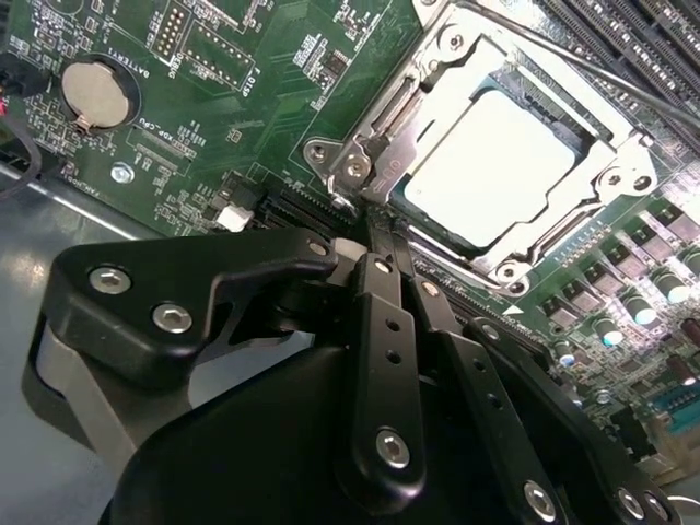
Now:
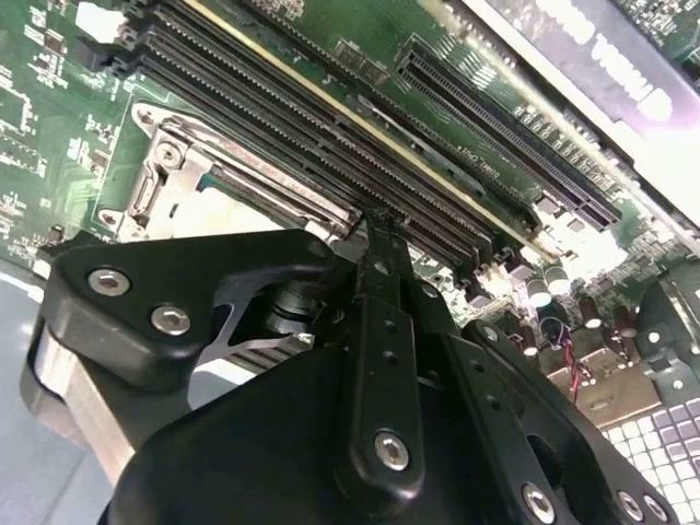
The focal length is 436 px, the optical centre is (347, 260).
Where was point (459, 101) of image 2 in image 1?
out of view
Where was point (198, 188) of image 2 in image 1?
[475, 94]
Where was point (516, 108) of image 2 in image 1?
out of view
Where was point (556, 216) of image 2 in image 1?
out of view
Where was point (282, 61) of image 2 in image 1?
out of view
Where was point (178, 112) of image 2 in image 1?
out of view
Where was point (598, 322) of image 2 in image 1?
out of view
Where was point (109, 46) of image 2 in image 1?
out of view
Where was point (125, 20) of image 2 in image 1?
out of view
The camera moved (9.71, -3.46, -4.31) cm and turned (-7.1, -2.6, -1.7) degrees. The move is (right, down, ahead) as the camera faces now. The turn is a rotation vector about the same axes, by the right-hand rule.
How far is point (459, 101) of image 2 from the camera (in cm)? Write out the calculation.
Same point in image 1: out of view, so can't triangulate
Estimated depth ≈ 12.2 cm
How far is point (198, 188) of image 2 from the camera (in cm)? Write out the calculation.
Same point in image 1: (475, 94)
Lens distortion: small
Corrected for the turn = (475, 94) rotated by (7.1, 2.6, 1.7) degrees = (511, 30)
Shift in x = 511 − 198 = 313 px
Pixels from centre = 511 − 347 = 164 px
Depth = (focal length × move right − pixels from centre × move ahead) / shift = (436 × 9.71 − 164 × (-4.31)) / 313 = (4233.56 − (-706.84)) / 313 = 4940.4 / 313 = 15.8 cm
